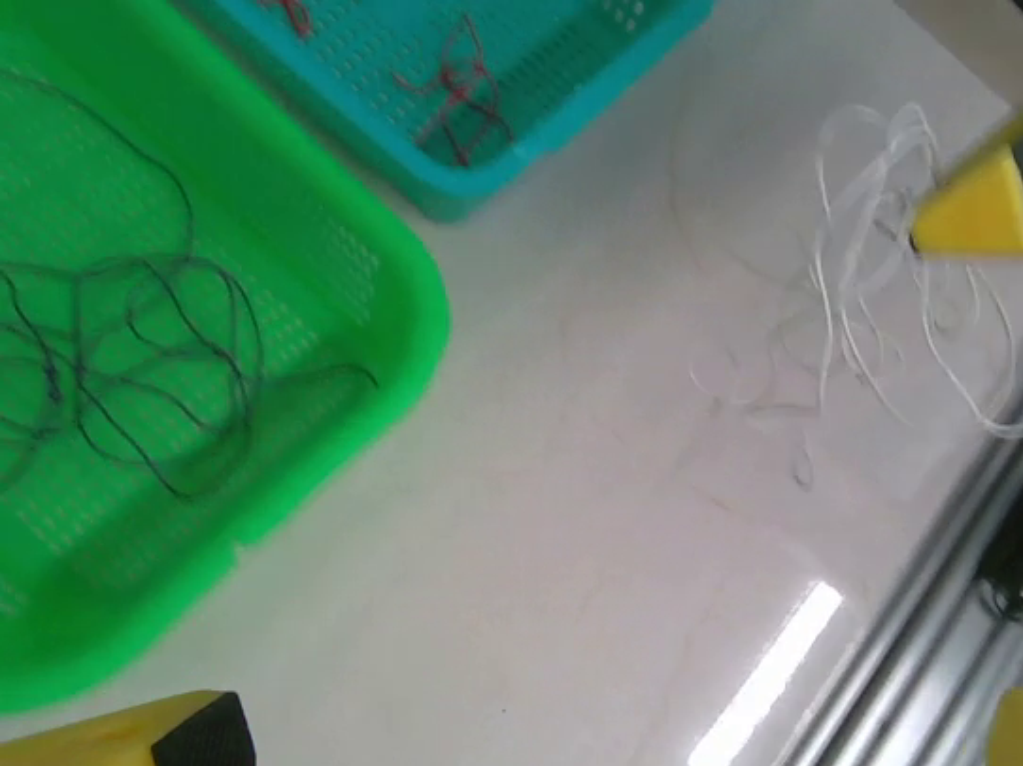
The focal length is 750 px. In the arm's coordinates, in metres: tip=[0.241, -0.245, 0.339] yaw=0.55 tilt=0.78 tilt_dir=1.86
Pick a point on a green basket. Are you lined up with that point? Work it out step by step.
Green basket: at (106, 555)
Where the gripper would land if lowered straight down: (470, 690)
Offset right in the image ≈ -0.183 m
Offset up in the image ≈ 0.065 m
Image right, in the arm's axes = (cos(yaw), sin(yaw)) = (cos(0.55), sin(0.55)) = (0.853, 0.523)
Image up, in the arm's axes = (-sin(yaw), cos(yaw)) = (-0.523, 0.853)
Move = offset right × image right + offset up × image up = -0.183 × (0.853, 0.523) + 0.065 × (-0.523, 0.853) = (-0.190, -0.040) m
Goal = tip + move = (0.241, -0.245) + (-0.190, -0.040) = (0.051, -0.285) m
Length of the move = √((-0.190)² + (-0.040)²) = 0.194 m
Lined up (within 0.02 m)? 0.194 ≥ 0.02, so no
